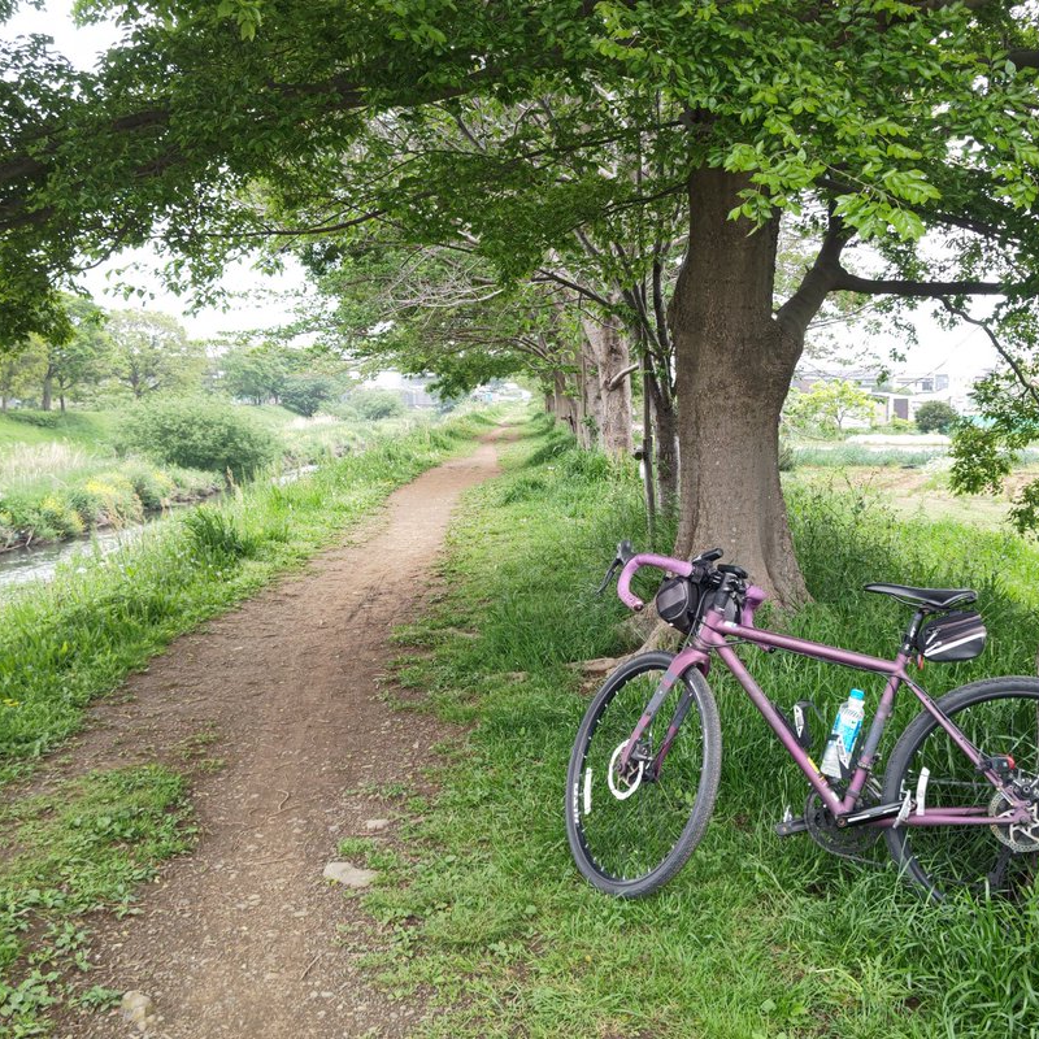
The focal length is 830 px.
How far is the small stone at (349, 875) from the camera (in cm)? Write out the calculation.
Endpoints: (325, 866), (372, 882)
Physical size ≈ 21.4 cm
Size in pixels = √((372 − 325)² + (882 − 866)²) = 50 px
Depth = focal length × physical size / size in pixels = 830 × 21.4 / 50 = 355.2 cm
